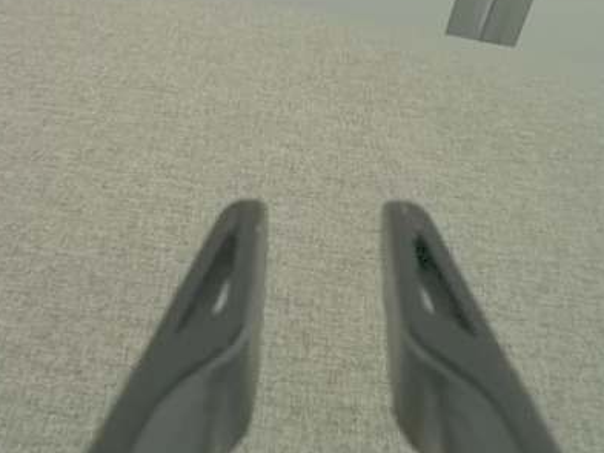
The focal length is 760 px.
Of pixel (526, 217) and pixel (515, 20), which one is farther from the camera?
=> pixel (515, 20)
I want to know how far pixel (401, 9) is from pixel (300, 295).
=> roughly 57.1 cm
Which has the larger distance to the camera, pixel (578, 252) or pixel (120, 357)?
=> pixel (578, 252)
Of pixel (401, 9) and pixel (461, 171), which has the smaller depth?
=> pixel (461, 171)
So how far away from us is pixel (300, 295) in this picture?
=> roughly 24.6 cm
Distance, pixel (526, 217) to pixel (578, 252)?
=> roughly 2.4 cm
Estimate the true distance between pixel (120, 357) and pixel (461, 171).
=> roughly 16.5 cm
